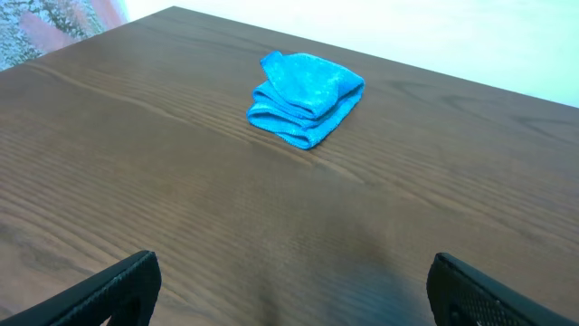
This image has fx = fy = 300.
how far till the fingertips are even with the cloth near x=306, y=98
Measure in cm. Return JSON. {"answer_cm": 29.6}
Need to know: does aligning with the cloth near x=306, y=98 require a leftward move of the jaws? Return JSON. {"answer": false}
